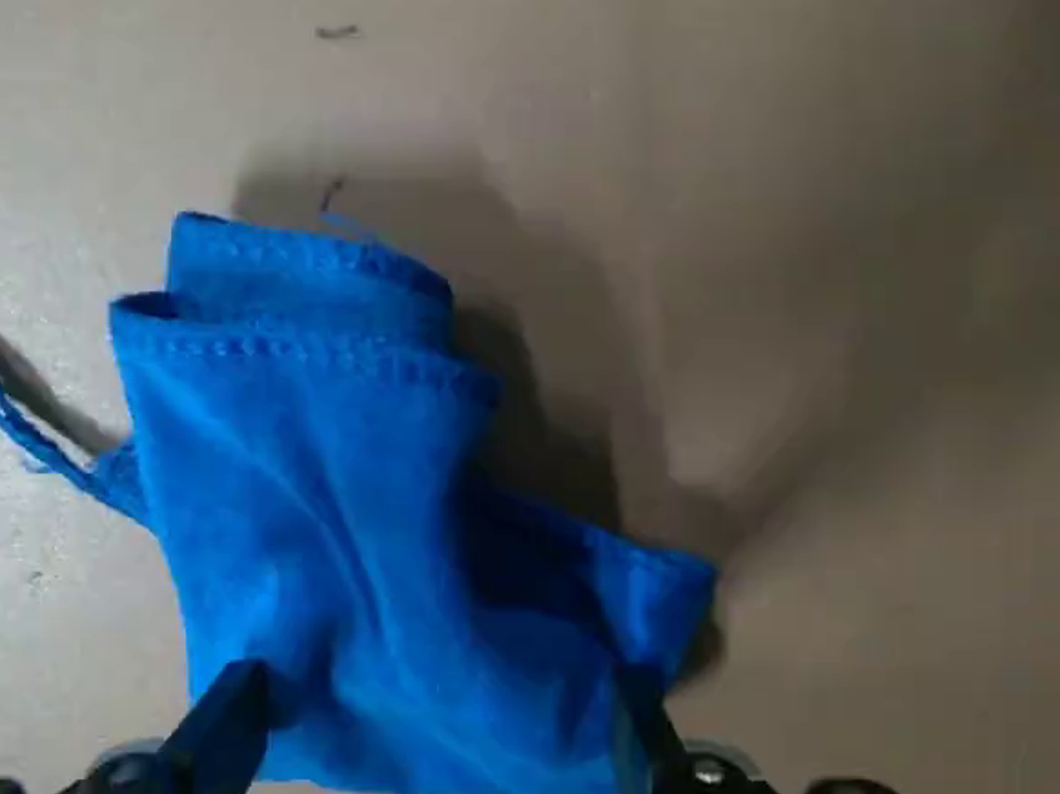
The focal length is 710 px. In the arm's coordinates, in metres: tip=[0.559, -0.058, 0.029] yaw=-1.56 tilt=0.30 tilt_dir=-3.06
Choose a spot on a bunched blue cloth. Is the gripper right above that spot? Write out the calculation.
Bunched blue cloth: at (314, 519)
Where the gripper would land: (440, 679)
Offset right in the image ≈ -0.022 m
Offset up in the image ≈ 0.046 m
Image right, in the arm's axes = (cos(yaw), sin(yaw)) = (cos(-1.56), sin(-1.56)) = (0.011, -1.000)
Image up, in the arm's axes = (-sin(yaw), cos(yaw)) = (1.000, 0.011)
Move = offset right × image right + offset up × image up = -0.022 × (0.011, -1.000) + 0.046 × (1.000, 0.011) = (0.046, 0.023) m
Goal = tip + move = (0.559, -0.058) + (0.046, 0.023) = (0.605, -0.035) m
Length of the move = √(0.046² + 0.023²) = 0.051 m
Lined up (within 0.02 m)? 0.051 ≥ 0.02, so no
